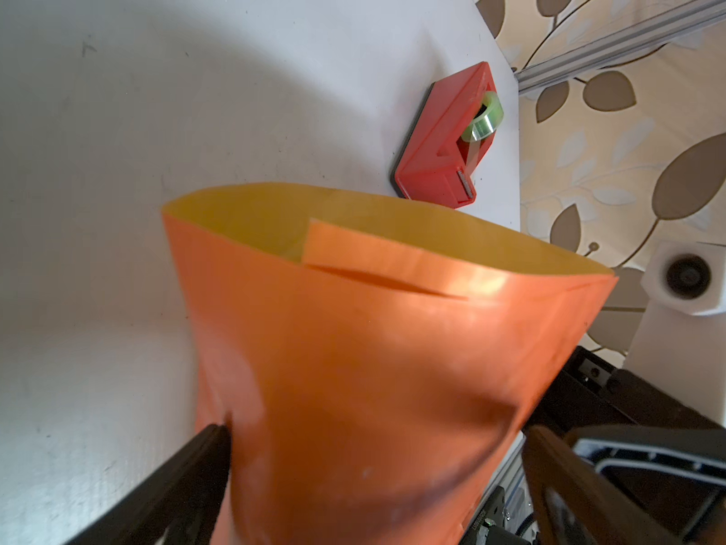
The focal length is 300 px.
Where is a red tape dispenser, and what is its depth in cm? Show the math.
Location: (460, 114)
Edge pixels: (416, 120), (490, 145)
Size in pixels = sqrt((490 - 416)**2 + (145 - 120)**2) = 78 px
Actual size ~ 8.0 cm
Depth = focal length * actual size / size in pixels = 300 * 8.0 / 78 = 30.8 cm
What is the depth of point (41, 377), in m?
0.118
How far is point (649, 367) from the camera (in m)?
0.172
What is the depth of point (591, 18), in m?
0.543
